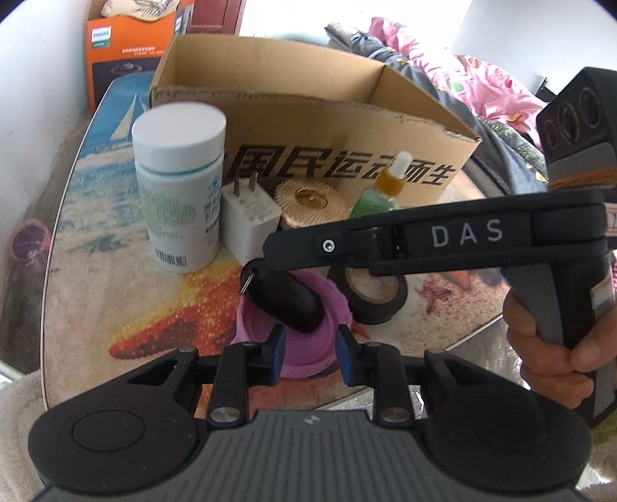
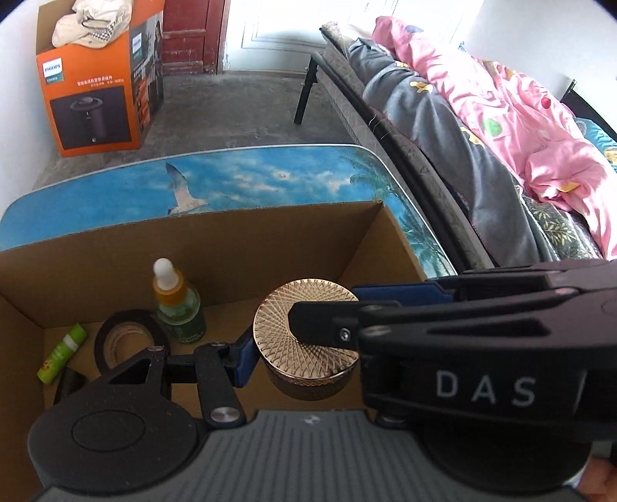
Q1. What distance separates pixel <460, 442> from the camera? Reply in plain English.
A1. 1.9 inches.

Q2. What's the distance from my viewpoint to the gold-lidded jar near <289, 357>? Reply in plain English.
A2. It's roughly 4.9 inches from the lens.

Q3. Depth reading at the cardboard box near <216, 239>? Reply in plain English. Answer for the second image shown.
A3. I'd estimate 6.9 inches.

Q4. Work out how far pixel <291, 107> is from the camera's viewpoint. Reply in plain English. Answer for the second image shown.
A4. Roughly 53.2 inches.

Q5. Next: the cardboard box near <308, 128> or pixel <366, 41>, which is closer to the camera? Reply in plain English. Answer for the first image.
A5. The cardboard box near <308, 128>, it seems.

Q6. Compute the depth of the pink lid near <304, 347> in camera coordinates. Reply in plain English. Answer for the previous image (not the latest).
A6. Maybe 6.8 inches.

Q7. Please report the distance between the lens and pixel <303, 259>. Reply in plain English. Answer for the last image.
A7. Roughly 8.9 inches from the viewpoint.

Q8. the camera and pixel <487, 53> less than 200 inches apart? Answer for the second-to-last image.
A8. Yep.

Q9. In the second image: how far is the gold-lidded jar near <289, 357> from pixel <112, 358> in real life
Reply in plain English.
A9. Looks like 6.3 inches.

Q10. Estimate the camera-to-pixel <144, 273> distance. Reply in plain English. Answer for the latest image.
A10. Pixel <144, 273> sits about 6.9 inches away.

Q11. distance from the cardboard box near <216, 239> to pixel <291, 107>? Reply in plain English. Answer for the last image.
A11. Estimated: 56.1 inches.

